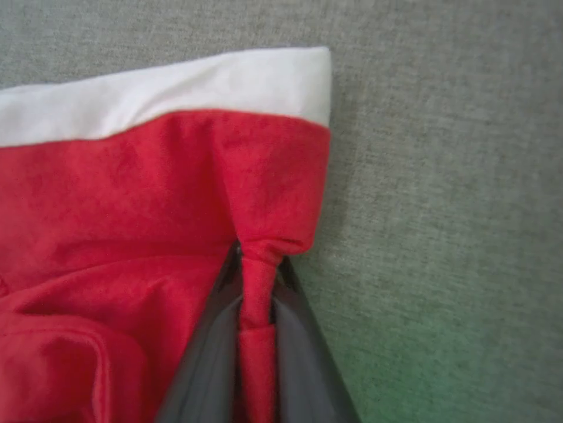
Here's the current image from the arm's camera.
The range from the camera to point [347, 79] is 10 centimeters.
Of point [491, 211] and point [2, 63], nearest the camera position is point [491, 211].
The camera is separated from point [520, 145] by 9 centimeters.
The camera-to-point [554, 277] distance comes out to 9 centimeters.
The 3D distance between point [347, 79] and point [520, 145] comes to 6 centimeters.
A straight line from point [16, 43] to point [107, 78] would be 7 centimeters long.
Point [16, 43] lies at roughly 12 centimeters from the camera.
